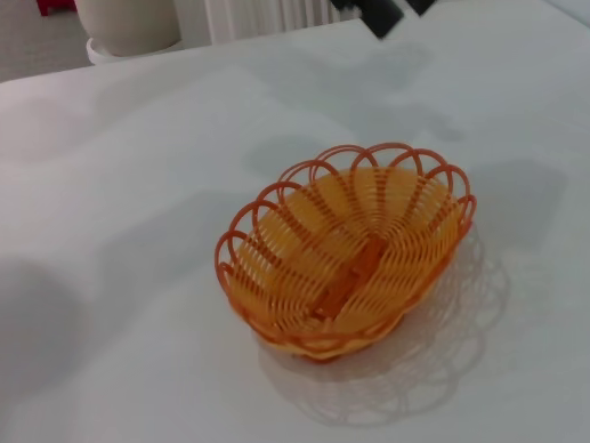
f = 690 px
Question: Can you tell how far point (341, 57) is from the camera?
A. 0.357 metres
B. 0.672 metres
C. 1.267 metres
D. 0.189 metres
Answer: B.

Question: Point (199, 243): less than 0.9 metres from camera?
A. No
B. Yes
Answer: B.

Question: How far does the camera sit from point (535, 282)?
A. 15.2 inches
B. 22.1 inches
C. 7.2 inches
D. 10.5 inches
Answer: A.

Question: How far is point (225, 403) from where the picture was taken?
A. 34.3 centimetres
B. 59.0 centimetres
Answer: A.

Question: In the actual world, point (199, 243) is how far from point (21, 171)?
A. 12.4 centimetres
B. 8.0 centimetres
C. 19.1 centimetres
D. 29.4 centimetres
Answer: C.

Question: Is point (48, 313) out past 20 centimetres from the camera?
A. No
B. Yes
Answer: B.

